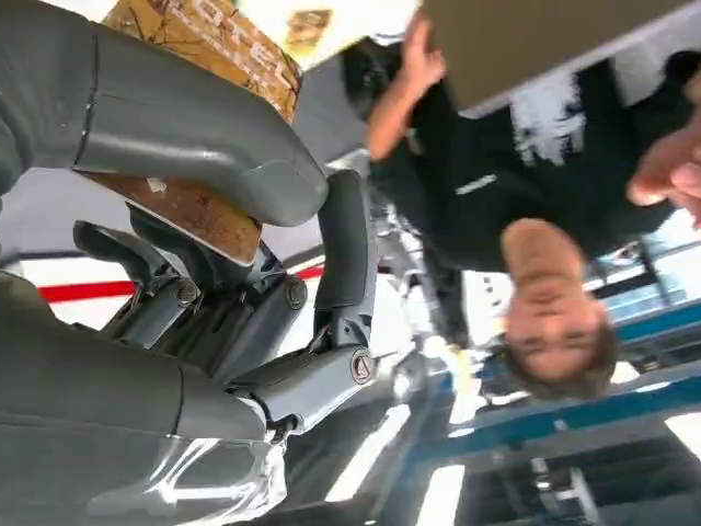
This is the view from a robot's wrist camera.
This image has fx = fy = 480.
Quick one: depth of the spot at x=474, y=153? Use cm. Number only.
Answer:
91.7
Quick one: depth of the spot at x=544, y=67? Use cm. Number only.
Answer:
25.7
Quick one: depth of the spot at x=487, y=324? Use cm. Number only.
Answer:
189.8
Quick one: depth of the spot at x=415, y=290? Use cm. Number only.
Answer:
191.2
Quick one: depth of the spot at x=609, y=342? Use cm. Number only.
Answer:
76.5
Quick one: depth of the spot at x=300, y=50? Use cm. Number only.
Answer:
56.3
